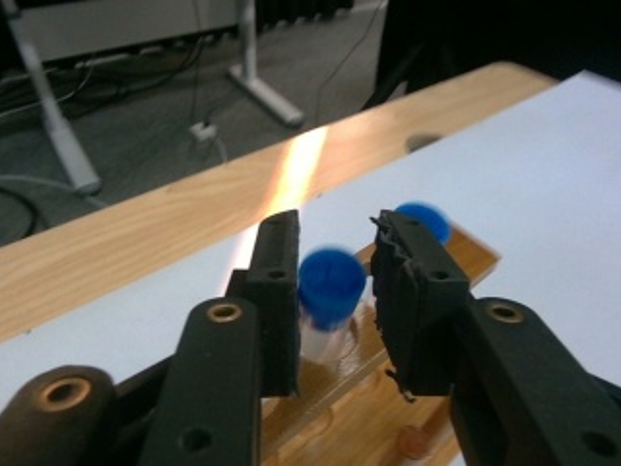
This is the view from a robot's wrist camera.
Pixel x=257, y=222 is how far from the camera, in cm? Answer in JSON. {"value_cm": 31.7}
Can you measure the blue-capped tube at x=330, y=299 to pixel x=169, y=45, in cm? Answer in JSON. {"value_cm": 219.3}
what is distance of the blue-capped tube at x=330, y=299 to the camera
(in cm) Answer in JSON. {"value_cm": 8.9}
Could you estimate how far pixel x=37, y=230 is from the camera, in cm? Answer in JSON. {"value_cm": 112.2}
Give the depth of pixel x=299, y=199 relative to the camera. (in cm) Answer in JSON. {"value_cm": 33.9}
